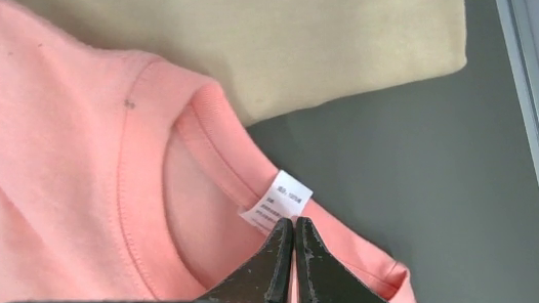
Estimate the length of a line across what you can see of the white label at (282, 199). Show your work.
Actual size ≈ 3.1 cm
Edge pixels: (258, 229), (298, 182)
Size in the image = sqrt((298 - 258)^2 + (229 - 182)^2) = 62 px
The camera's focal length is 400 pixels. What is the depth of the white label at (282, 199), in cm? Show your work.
Distance = focal length * actual size / size in the image = 400 * 3.1 / 62 = 20.0 cm
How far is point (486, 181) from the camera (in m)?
0.241
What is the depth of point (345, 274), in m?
0.093
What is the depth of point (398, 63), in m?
0.183
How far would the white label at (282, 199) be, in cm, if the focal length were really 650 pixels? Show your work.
Distance = focal length * actual size / size in the image = 650 * 3.1 / 62 = 32.5 cm
